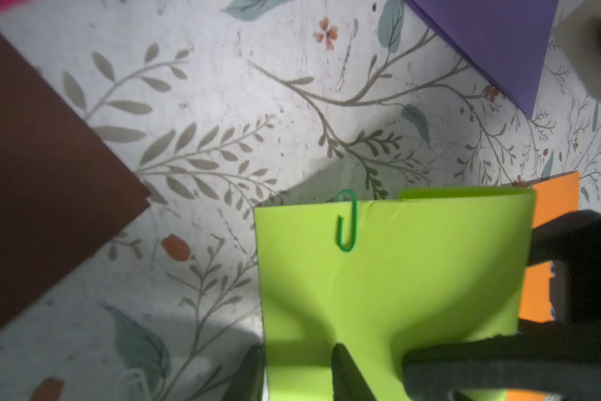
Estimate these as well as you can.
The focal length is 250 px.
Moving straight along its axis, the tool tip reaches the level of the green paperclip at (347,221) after 22 mm.
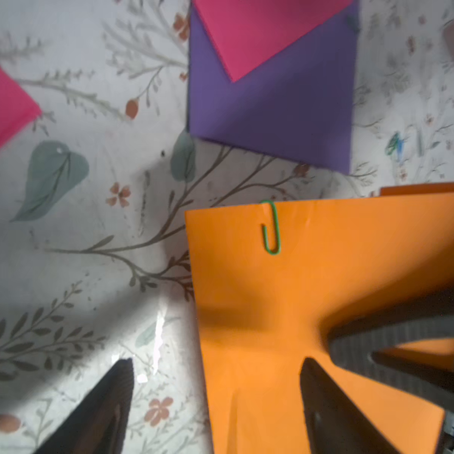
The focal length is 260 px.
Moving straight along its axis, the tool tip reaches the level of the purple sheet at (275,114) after 114 mm.
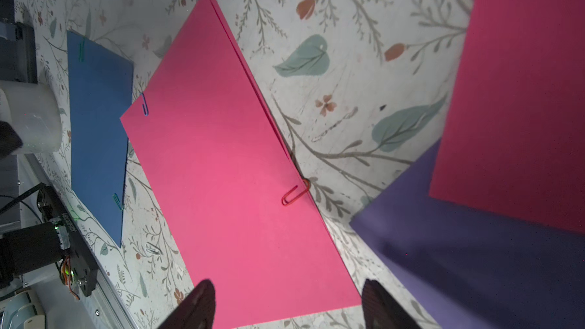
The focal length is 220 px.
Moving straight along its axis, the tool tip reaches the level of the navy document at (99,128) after 186 mm.
